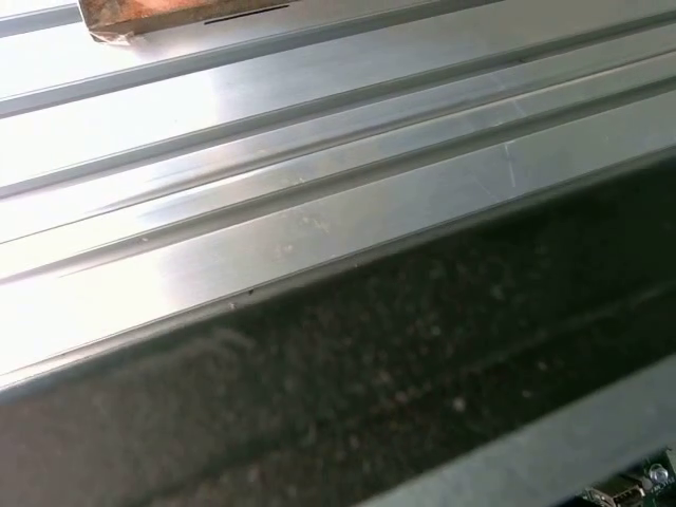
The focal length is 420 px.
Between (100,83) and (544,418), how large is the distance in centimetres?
24.8

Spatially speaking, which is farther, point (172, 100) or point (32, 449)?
point (172, 100)

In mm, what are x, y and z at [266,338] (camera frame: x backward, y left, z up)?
(-159, 27, -30)

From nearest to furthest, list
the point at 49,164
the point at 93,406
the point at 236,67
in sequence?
the point at 93,406 < the point at 49,164 < the point at 236,67

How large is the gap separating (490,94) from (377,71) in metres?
0.061

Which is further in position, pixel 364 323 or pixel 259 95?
pixel 259 95

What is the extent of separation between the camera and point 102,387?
5.77 inches

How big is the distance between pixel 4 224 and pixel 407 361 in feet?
0.575

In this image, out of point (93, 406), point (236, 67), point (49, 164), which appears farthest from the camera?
point (236, 67)

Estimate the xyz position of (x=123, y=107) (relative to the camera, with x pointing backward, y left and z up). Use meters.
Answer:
(-0.189, 0.098, 0.069)

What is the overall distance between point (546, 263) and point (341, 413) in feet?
0.390

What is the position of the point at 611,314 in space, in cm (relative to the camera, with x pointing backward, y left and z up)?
(-19.5, -12.9, -2.6)

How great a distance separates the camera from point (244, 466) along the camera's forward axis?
150 millimetres

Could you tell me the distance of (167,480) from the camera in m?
0.146

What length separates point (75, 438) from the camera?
0.146 meters

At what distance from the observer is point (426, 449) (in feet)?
0.532

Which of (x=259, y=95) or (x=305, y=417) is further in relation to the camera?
(x=259, y=95)

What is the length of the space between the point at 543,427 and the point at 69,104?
0.253 metres

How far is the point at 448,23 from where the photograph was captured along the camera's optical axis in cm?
22.1

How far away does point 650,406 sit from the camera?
0.189 meters

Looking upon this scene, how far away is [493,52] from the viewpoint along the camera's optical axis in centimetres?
22.2

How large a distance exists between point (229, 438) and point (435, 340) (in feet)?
0.284

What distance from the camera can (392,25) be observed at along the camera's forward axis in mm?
216
